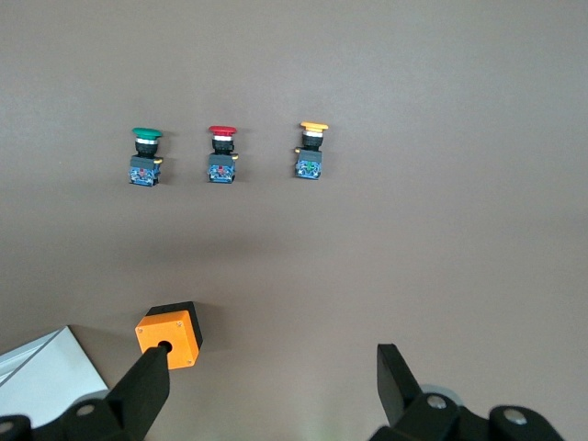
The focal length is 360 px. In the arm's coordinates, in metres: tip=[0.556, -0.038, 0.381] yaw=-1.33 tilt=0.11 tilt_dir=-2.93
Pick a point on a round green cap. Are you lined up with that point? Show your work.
Round green cap: pixel (145, 133)
Where the gripper would land: (286, 204)
Error right in the image ≈ -0.188 m
Error up in the image ≈ 0.107 m
Image right, in the arm's axes = (cos(yaw), sin(yaw)) = (cos(-1.33), sin(-1.33)) = (0.238, -0.971)
Image up, in the arm's axes = (-sin(yaw), cos(yaw)) = (0.971, 0.238)
Move = error right * image right + error up * image up = -0.188 * (0.238, -0.971) + 0.107 * (0.971, 0.238) = (0.059, 0.208) m
New position = tip + move = (0.556, -0.038) + (0.059, 0.208) = (0.615, 0.170) m
Length of the move = sqrt(0.059^2 + 0.208^2) = 0.216 m
Lined up (within 0.02 m)? 0.216 >= 0.02, so no
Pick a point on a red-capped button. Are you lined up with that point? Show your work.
Red-capped button: pixel (221, 130)
Where the gripper would land: (286, 204)
Error right in the image ≈ -0.085 m
Error up in the image ≈ 0.108 m
Image right, in the arm's axes = (cos(yaw), sin(yaw)) = (cos(-1.33), sin(-1.33)) = (0.238, -0.971)
Image up, in the arm's axes = (-sin(yaw), cos(yaw)) = (0.971, 0.238)
Move = error right * image right + error up * image up = -0.085 * (0.238, -0.971) + 0.108 * (0.971, 0.238) = (0.085, 0.108) m
New position = tip + move = (0.556, -0.038) + (0.085, 0.108) = (0.641, 0.070) m
Length of the move = sqrt(0.085^2 + 0.108^2) = 0.137 m
Lined up (within 0.02 m)? 0.137 >= 0.02, so no
